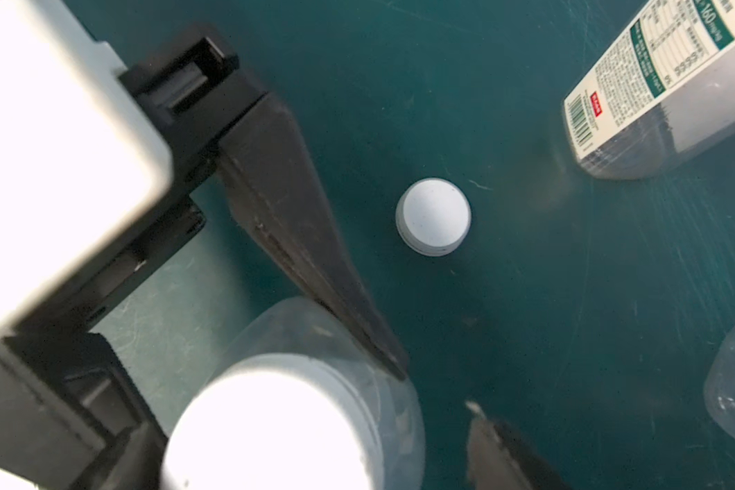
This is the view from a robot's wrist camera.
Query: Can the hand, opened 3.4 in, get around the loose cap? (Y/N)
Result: Y
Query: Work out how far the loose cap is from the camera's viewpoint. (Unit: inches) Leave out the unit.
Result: 10.5
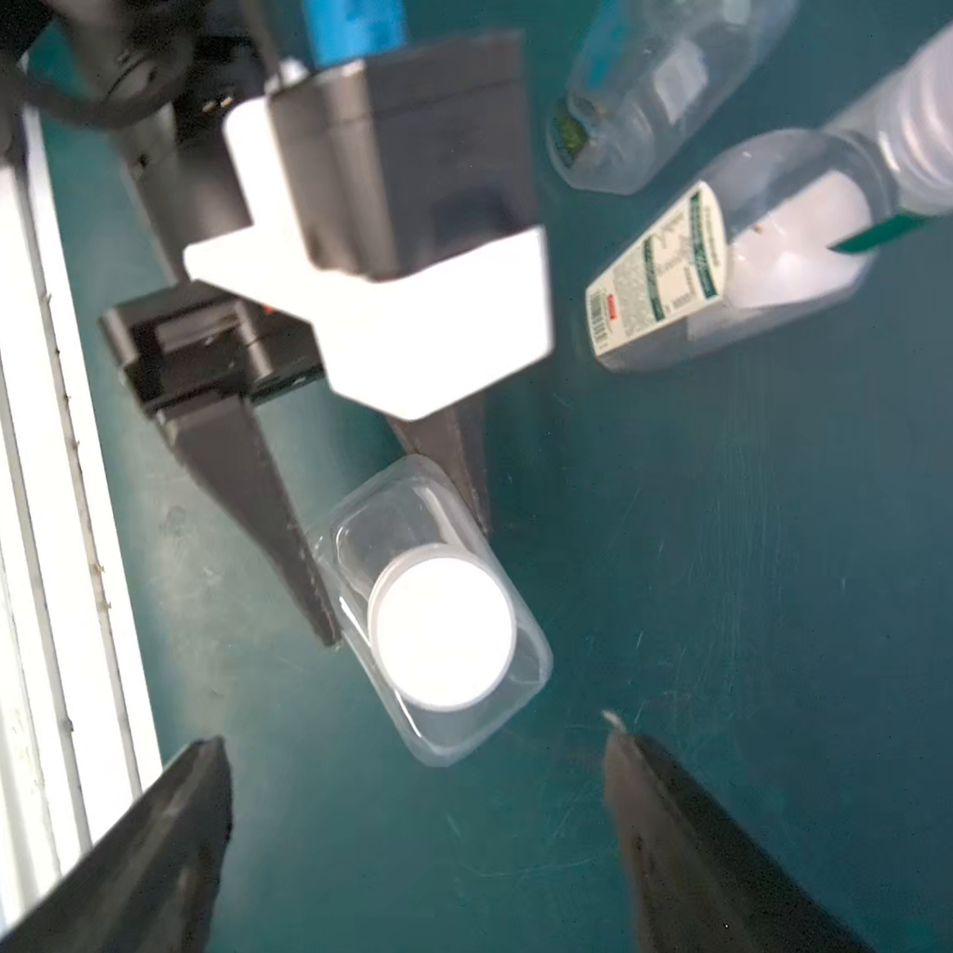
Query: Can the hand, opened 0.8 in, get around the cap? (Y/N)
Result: N
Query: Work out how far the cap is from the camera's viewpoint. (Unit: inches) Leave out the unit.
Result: 5.6
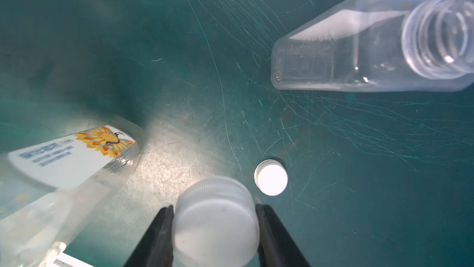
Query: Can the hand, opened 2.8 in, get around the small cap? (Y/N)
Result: Y
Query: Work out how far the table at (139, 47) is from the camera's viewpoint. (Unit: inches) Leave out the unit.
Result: 9.4
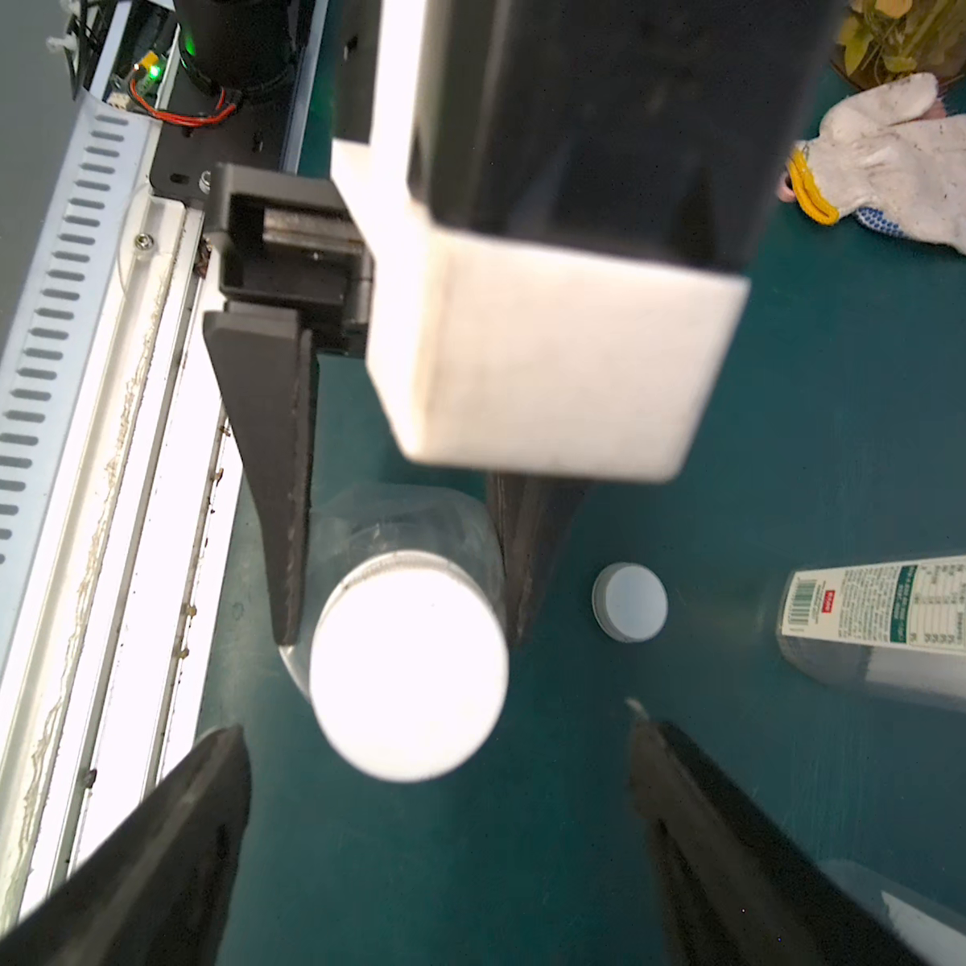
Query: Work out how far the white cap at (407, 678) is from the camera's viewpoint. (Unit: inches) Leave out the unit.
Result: 4.1
